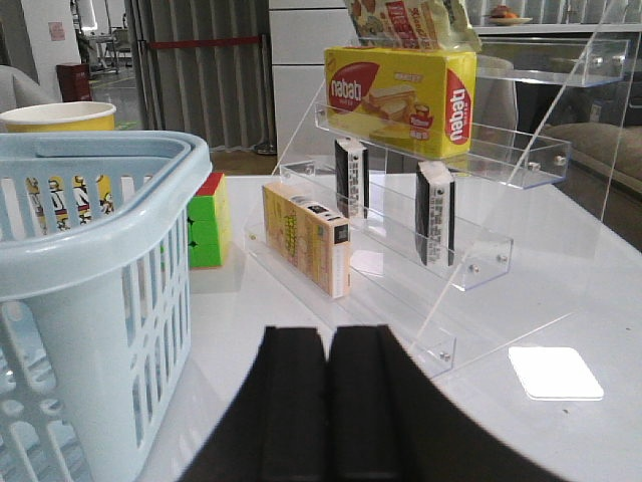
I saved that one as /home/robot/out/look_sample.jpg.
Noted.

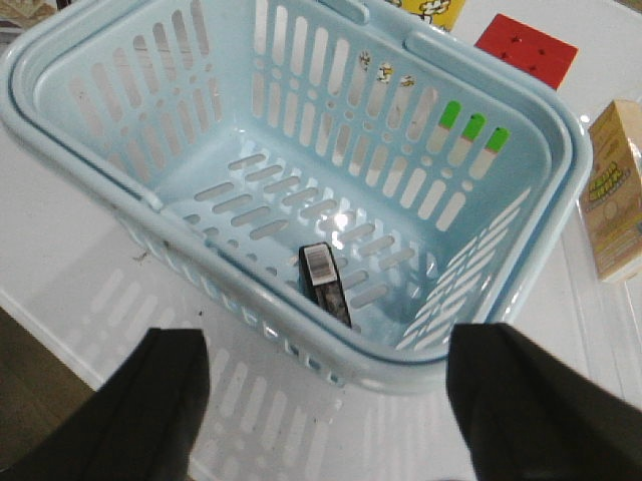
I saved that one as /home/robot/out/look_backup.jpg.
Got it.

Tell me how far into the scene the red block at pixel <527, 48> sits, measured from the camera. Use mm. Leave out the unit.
484
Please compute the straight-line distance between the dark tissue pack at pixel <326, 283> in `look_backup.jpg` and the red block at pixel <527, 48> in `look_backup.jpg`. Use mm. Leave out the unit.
315
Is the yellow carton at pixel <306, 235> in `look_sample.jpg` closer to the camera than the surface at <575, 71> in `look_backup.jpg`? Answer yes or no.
yes
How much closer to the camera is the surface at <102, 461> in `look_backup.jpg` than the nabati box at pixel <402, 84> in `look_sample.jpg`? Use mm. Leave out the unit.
398
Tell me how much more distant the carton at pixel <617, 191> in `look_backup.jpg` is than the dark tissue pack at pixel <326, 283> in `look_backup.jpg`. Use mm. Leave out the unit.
79
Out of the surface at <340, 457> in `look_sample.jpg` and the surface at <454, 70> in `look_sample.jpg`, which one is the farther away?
surface at <454, 70> in `look_sample.jpg`
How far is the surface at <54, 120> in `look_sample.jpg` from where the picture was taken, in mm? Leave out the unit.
508
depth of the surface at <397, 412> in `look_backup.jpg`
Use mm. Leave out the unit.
389
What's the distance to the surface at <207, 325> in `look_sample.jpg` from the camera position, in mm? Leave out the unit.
474
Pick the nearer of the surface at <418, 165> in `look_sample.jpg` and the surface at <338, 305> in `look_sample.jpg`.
surface at <418, 165> in `look_sample.jpg`
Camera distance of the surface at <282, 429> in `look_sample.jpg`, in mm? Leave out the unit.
80
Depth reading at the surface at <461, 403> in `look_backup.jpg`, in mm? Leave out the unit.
102
